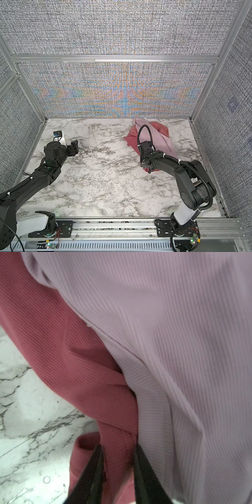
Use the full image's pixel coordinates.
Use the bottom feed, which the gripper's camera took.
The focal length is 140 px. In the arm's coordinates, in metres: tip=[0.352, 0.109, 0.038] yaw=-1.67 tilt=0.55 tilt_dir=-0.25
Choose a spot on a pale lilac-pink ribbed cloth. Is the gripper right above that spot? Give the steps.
Pale lilac-pink ribbed cloth: at (207, 339)
Where the gripper would land: (118, 453)
Error right in the picture: about 0.046 m
Error up in the picture: about 0.065 m
Picture right, in the arm's axes = (cos(yaw), sin(yaw)) = (cos(-1.67), sin(-1.67)) = (-0.099, -0.995)
Picture up, in the arm's axes = (-sin(yaw), cos(yaw)) = (0.995, -0.099)
Move = error right * picture right + error up * picture up = 0.046 * (-0.099, -0.995) + 0.065 * (0.995, -0.099) = (0.060, -0.052) m
Target = tip + move = (0.352, 0.109) + (0.060, -0.052) = (0.412, 0.057) m
Length of the move = sqrt(0.060^2 + (-0.052)^2) = 0.079 m
Lined up (within 0.02 m)? 0.079 >= 0.02, so no
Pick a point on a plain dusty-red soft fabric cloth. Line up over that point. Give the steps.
Plain dusty-red soft fabric cloth: at (54, 350)
Where the gripper would land: (118, 453)
Error right in the picture: about -0.044 m
Error up in the picture: about 0.066 m
Picture right, in the arm's axes = (cos(yaw), sin(yaw)) = (cos(-1.67), sin(-1.67)) = (-0.099, -0.995)
Picture up, in the arm's axes = (-sin(yaw), cos(yaw)) = (0.995, -0.099)
Move = error right * picture right + error up * picture up = -0.044 * (-0.099, -0.995) + 0.066 * (0.995, -0.099) = (0.070, 0.037) m
Target = tip + move = (0.352, 0.109) + (0.070, 0.037) = (0.422, 0.146) m
Length of the move = sqrt(0.070^2 + 0.037^2) = 0.079 m
Lined up before the move (within 0.02 m)? 0.079 >= 0.02, so no
